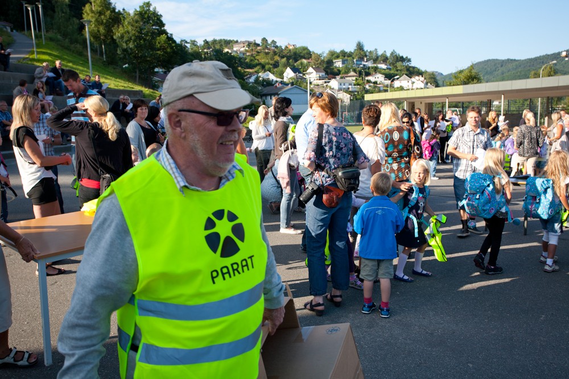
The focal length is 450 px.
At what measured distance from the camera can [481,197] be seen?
5336 millimetres

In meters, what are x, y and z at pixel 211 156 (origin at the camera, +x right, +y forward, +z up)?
(-0.27, 1.65, 0.12)

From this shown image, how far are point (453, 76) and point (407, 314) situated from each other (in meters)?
77.8

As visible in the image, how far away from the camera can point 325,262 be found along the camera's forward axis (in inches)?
180

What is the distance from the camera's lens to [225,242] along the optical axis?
163cm

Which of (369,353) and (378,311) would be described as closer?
(369,353)

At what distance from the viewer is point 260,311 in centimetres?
183

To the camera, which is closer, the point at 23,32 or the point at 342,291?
the point at 342,291

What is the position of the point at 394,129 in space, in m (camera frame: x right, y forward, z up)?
(1.38, 5.59, 0.76)

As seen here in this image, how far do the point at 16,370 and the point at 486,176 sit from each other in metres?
5.25

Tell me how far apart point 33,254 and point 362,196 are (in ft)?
11.4

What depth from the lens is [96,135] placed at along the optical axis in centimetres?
465

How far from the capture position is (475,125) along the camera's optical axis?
6.75 metres

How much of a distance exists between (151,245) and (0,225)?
2.32 m

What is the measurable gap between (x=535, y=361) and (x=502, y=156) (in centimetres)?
283

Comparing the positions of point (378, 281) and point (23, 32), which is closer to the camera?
point (378, 281)

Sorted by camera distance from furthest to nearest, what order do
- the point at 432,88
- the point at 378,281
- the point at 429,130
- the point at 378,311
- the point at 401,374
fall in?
the point at 432,88, the point at 429,130, the point at 378,281, the point at 378,311, the point at 401,374

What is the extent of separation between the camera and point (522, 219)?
25.6 ft

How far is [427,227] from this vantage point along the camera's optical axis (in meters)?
5.54

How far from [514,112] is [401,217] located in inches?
1512

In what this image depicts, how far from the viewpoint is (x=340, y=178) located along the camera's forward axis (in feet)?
13.4

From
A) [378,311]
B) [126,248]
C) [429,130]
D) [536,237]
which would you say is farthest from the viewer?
[429,130]

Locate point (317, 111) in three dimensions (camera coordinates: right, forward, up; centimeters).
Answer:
(32, 429, 76)
